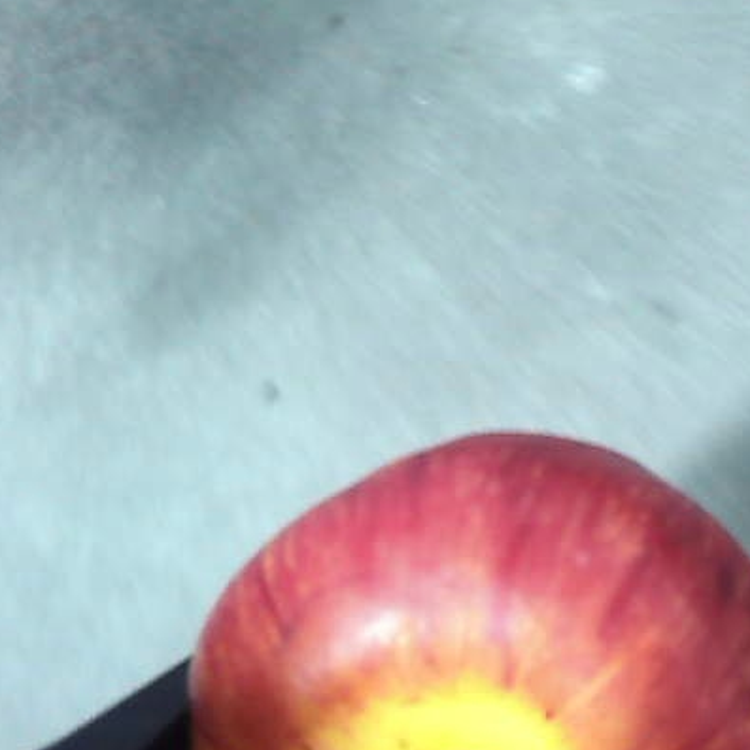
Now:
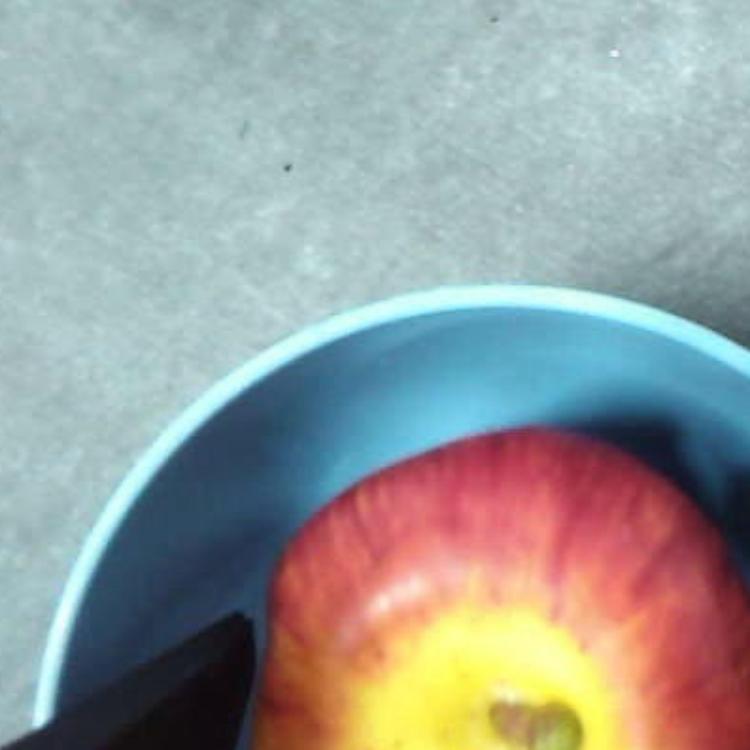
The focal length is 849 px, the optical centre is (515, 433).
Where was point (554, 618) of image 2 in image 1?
moved
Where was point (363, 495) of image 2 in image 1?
moved
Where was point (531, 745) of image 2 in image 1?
moved
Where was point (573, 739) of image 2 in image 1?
moved
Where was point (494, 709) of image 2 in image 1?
moved
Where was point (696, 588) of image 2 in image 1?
moved
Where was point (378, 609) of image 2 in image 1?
moved
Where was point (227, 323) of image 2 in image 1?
out of view
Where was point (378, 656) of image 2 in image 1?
moved
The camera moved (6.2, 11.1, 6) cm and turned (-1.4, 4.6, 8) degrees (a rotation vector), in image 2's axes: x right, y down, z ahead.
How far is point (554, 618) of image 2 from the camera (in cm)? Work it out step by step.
Match in image 1: it moved, so can't triangulate
Depth ≈ 9.5 cm
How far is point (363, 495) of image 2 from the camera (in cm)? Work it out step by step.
Match in image 1: it moved, so can't triangulate
Depth ≈ 10.4 cm
